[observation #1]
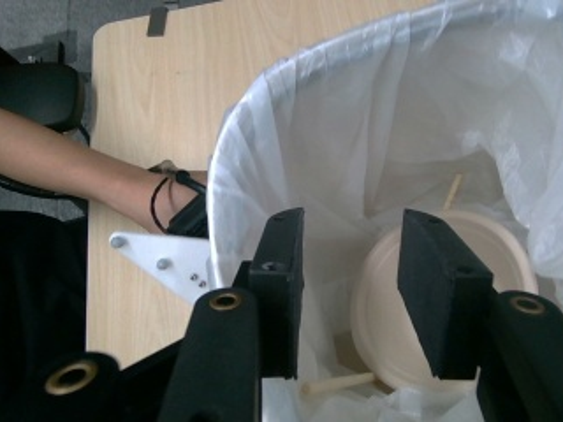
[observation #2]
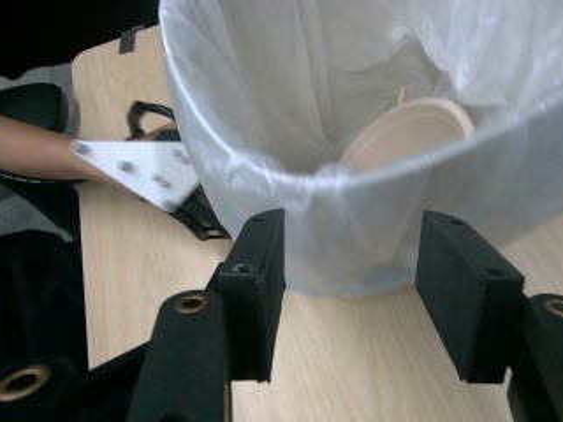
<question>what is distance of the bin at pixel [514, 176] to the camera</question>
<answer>I'd say 13.8cm.</answer>
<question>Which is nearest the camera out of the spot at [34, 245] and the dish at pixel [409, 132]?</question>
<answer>The dish at pixel [409, 132] is closer.</answer>
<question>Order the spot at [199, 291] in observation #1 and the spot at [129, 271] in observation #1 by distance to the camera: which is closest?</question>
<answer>Going with the spot at [199, 291] in observation #1.</answer>
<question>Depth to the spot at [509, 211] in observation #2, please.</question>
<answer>15.5cm, roughly.</answer>
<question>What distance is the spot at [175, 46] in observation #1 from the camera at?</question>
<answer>It's about 48.5cm away.</answer>
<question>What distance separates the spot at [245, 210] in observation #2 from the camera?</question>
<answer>Around 15.1cm.</answer>
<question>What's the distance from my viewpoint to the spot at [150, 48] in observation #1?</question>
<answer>The camera is 49.0cm from the spot at [150, 48] in observation #1.</answer>
